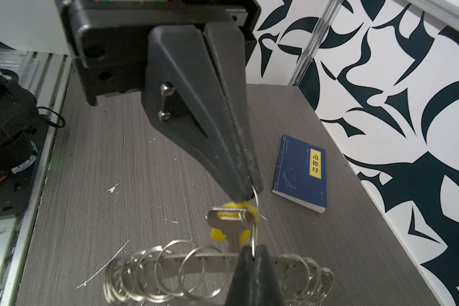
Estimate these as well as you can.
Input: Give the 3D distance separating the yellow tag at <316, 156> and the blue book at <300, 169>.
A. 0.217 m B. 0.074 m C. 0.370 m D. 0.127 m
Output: B
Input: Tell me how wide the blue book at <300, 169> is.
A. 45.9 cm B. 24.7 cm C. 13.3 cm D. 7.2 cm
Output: C
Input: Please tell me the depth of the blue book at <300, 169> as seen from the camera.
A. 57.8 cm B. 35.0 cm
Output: A
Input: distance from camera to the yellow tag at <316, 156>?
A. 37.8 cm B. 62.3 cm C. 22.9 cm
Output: B
